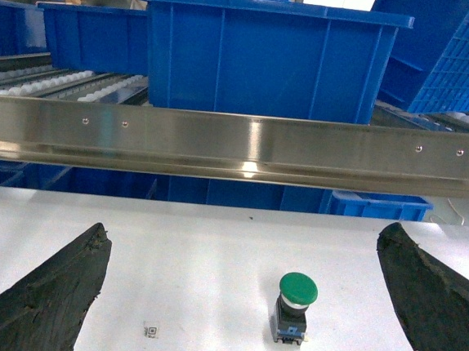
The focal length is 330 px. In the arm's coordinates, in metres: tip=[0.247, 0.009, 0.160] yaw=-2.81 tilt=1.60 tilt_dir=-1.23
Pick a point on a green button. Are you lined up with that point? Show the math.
Green button: at (295, 306)
Spot straight below the gripper: below the picture
Error right in the picture ≈ 0.075 m
Error up in the picture ≈ 0.135 m
Picture right, in the arm's axes = (cos(yaw), sin(yaw)) = (cos(-2.81), sin(-2.81)) = (-0.946, -0.326)
Picture up, in the arm's axes = (-sin(yaw), cos(yaw)) = (0.326, -0.946)
Move = error right × picture right + error up × picture up = 0.075 × (-0.946, -0.326) + 0.135 × (0.326, -0.946) = (-0.027, -0.152) m
Target = tip + move = (0.247, 0.009) + (-0.027, -0.152) = (0.220, -0.143) m
Distance to move = √((-0.027)² + (-0.152)²) = 0.154 m
Lined up (within 0.02 m)? 0.154 ≥ 0.02, so no
